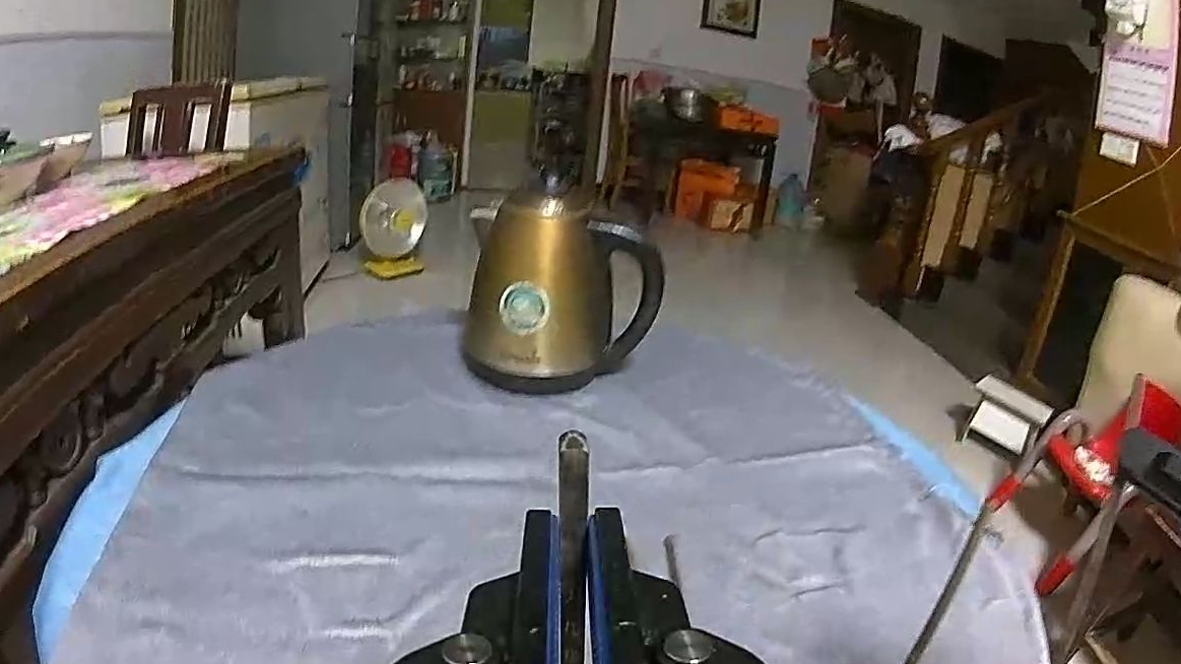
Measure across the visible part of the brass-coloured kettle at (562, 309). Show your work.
Real size: about 21.7 cm
Edge pixels: (554, 391), (575, 189)
Apparent size = sqrt((575 - 554)^2 + (391 - 189)^2) = 203 px
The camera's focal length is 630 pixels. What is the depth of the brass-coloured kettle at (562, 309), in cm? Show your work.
Distance = focal length * real size / apparent size = 630 * 21.7 / 203 = 67.3 cm
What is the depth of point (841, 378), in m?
2.25
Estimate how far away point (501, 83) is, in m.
4.57
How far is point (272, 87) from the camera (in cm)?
166.9
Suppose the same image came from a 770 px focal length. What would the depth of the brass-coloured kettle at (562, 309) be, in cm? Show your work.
Distance = focal length * real size / apparent size = 770 * 21.7 / 203 = 82.3 cm
